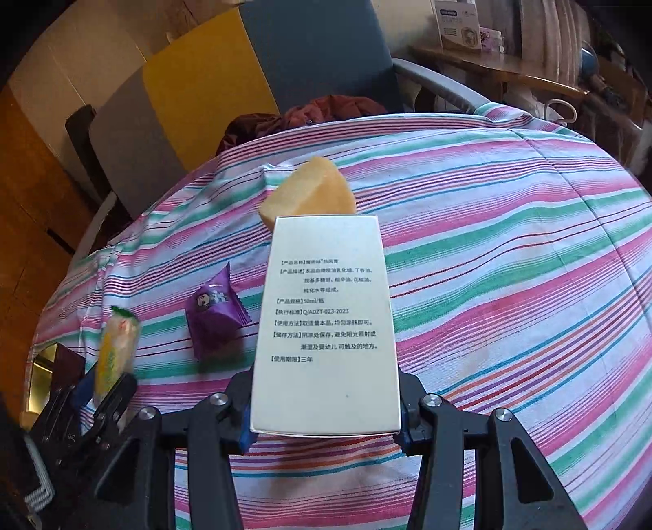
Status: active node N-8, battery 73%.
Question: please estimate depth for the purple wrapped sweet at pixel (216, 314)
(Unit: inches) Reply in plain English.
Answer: Around 6.1 inches.

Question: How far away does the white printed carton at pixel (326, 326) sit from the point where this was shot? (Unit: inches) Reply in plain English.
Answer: About 3.5 inches from the camera.

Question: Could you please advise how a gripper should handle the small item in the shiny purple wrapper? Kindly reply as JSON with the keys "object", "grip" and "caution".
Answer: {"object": "small item in a shiny purple wrapper", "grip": "close gently around the middle", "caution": "avoid squeezing hard or tearing the wrapper"}

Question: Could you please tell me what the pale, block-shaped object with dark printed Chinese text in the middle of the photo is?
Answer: It is a white printed box.

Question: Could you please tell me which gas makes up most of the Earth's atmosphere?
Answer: Nitrogen makes up most of the Earth's atmosphere.

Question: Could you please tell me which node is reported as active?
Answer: The active node is N-8.

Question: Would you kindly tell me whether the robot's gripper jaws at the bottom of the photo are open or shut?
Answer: The gripper jaws are open, with a gap between them.

